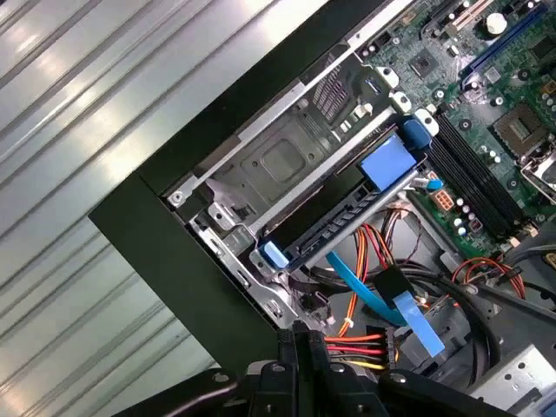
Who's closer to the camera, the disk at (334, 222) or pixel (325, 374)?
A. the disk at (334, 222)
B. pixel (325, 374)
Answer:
B. pixel (325, 374)
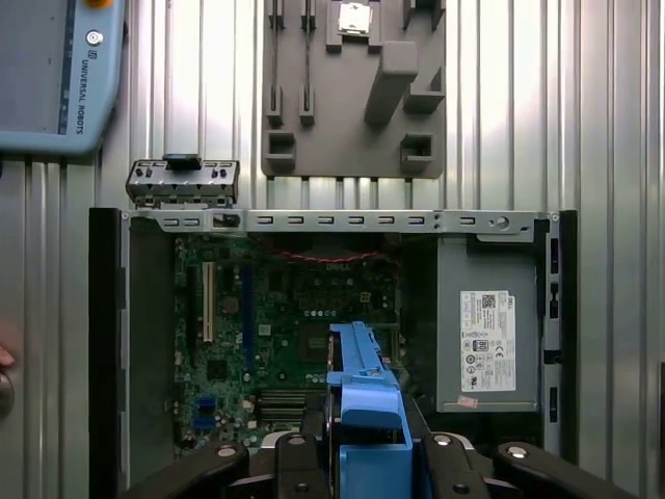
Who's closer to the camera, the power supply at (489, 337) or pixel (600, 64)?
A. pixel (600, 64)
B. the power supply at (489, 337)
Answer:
B. the power supply at (489, 337)
